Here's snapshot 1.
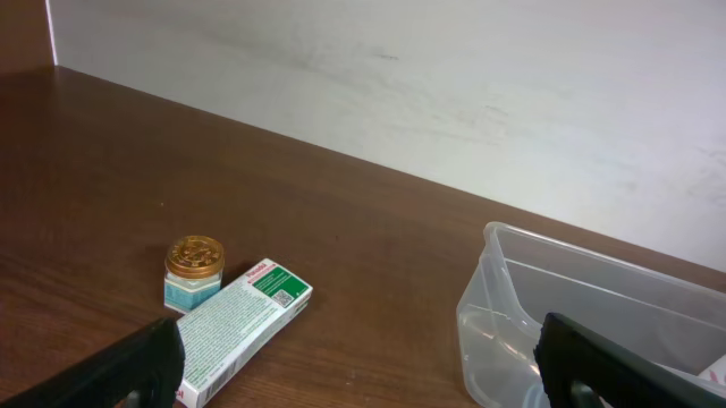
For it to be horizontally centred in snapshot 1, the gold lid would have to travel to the right.
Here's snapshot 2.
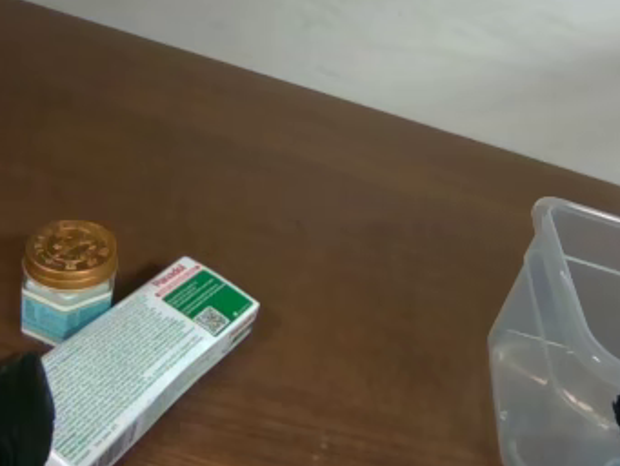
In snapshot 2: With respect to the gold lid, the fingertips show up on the right side of the frame.
